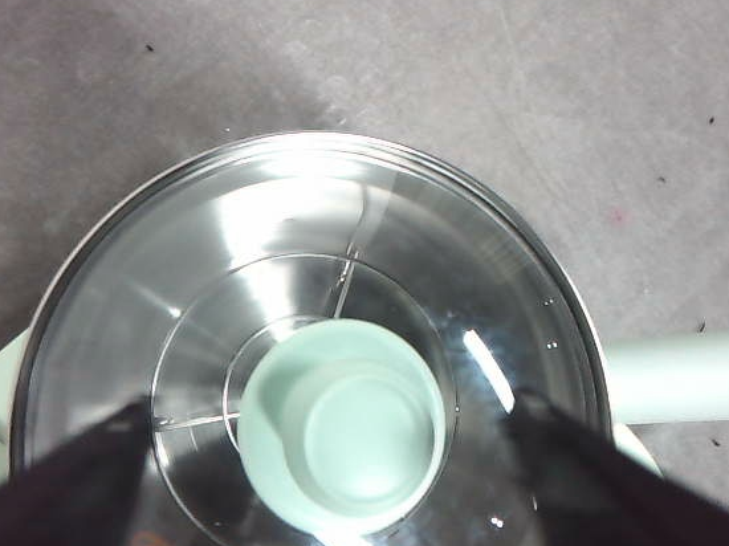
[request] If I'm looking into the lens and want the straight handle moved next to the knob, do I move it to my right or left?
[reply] right
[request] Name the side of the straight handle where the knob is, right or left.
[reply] left
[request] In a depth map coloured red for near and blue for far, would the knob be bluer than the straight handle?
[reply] no
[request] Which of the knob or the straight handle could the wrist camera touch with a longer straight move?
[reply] the straight handle
